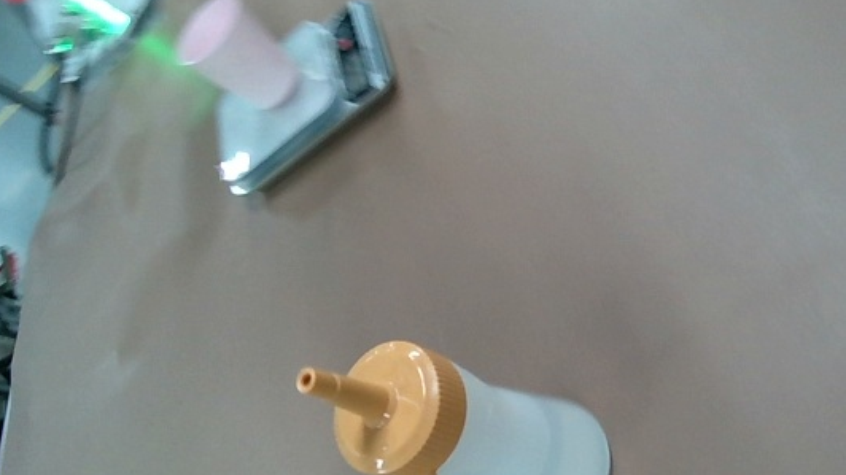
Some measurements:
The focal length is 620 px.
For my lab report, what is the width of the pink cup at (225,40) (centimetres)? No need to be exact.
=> Approximately 7 cm
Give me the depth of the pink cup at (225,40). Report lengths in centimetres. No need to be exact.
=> Approximately 52 cm
